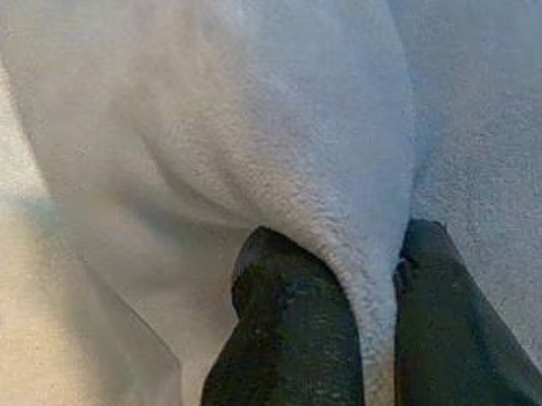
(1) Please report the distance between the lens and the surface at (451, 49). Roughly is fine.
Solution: 5 inches, roughly.
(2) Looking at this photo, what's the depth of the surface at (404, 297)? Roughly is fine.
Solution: Approximately 3 inches.
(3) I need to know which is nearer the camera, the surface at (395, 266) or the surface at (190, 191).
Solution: Looks like the surface at (395, 266).
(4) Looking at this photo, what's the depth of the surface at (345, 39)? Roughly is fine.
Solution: Depth: 4 inches.
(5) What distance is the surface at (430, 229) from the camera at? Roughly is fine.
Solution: About 3 inches.
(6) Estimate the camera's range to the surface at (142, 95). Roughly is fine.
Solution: 4 inches.
